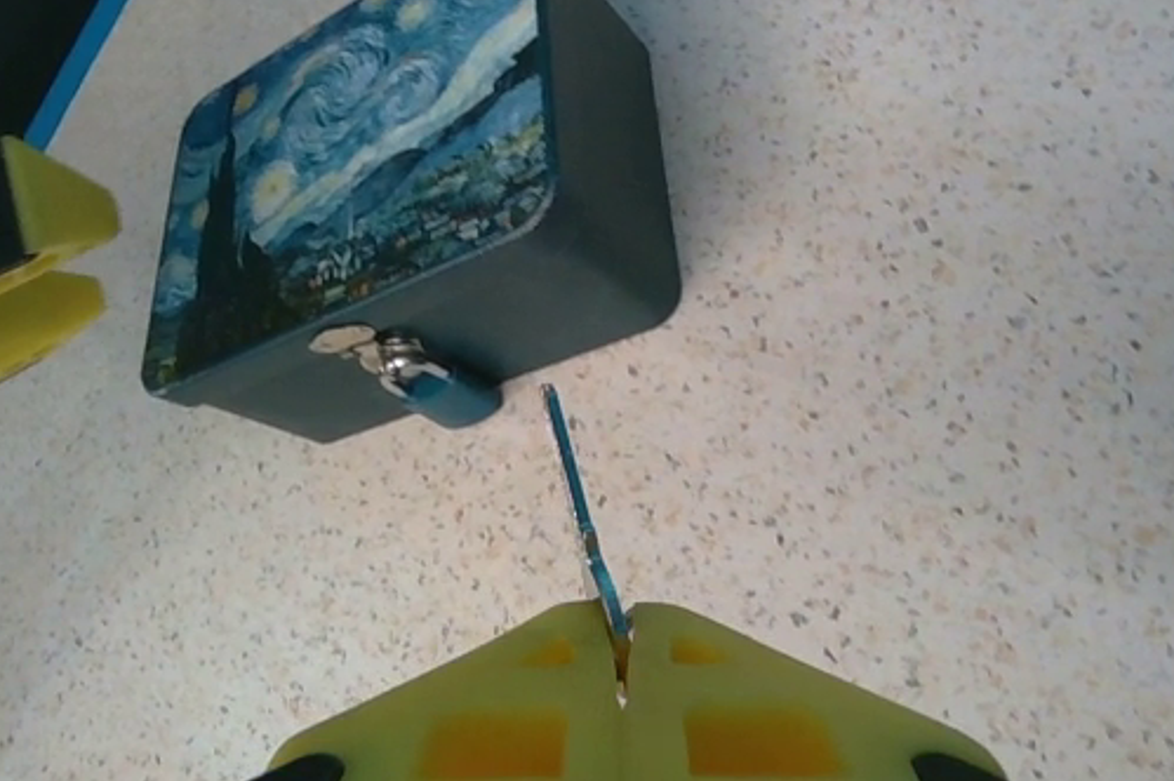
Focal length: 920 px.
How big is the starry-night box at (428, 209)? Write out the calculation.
Physical size ≈ 20.5 cm
Edge pixels: (146, 386), (651, 70)
Apparent size = √((651 - 146)² + (386 - 70)²) = 596 px
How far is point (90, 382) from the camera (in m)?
0.480
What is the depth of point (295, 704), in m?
0.321
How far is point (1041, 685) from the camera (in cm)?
20.4
